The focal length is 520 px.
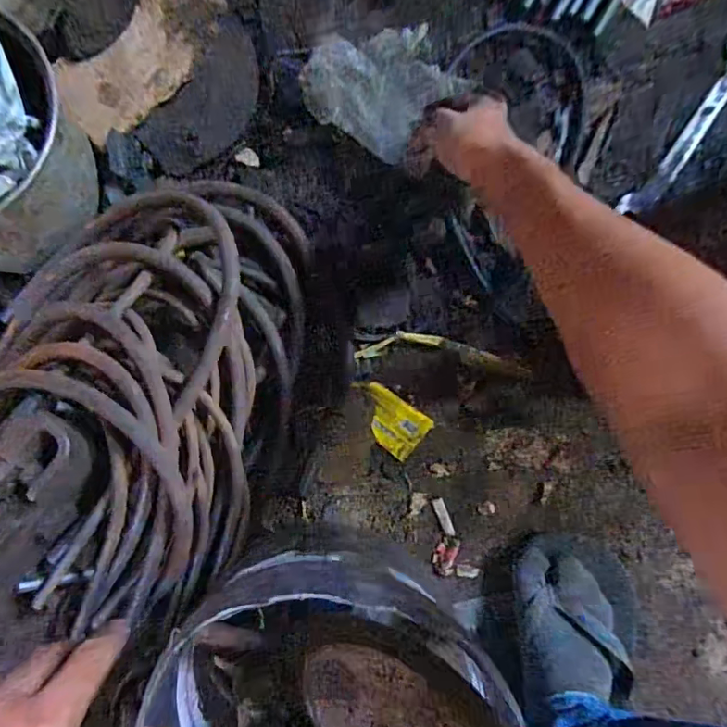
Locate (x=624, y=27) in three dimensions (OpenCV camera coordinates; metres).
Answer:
(0.272, -0.349, 0.668)

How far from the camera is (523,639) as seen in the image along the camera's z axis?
1.708 ft

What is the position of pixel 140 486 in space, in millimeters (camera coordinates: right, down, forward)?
(-200, 112, 425)

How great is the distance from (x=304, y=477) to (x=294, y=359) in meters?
0.129

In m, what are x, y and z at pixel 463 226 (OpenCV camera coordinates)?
(0.100, -0.137, 0.600)

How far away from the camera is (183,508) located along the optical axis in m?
0.435

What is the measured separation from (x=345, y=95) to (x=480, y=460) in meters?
0.420

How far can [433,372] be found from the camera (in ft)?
1.944

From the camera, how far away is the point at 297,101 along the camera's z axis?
2.084 feet

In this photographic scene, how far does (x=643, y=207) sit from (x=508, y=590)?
1.418ft

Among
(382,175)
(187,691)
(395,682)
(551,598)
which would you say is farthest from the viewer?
(382,175)

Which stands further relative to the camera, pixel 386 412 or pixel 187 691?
pixel 386 412

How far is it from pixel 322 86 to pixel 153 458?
444 mm

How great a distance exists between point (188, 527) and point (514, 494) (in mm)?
351

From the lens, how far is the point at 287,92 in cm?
63.5

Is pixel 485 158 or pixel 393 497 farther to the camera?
pixel 393 497

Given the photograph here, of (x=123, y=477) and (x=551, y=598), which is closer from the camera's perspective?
(x=123, y=477)

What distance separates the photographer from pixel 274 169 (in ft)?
2.082

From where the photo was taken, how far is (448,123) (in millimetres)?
449

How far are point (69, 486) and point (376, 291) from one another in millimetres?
377

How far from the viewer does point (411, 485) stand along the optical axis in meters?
0.574

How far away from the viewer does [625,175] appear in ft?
2.095

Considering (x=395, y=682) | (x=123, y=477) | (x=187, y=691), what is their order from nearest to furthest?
(x=395, y=682)
(x=187, y=691)
(x=123, y=477)
